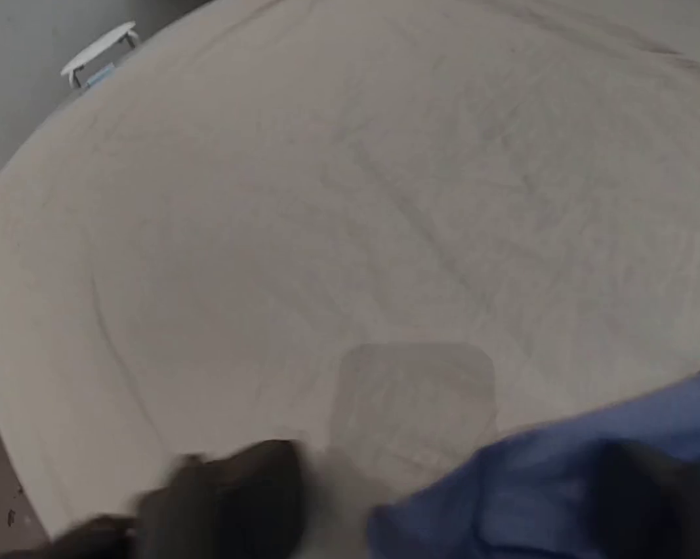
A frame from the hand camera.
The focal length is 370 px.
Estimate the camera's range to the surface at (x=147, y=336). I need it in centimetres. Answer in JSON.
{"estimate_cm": 15.2}
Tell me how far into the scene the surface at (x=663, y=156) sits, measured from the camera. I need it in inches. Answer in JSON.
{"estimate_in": 5.5}
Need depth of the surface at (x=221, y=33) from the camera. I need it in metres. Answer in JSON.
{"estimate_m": 0.361}
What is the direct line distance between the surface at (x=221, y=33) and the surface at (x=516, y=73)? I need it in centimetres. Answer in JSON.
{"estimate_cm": 34.0}
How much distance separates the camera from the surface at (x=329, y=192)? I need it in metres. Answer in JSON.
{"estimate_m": 0.170}
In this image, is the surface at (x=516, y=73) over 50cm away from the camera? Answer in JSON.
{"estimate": false}
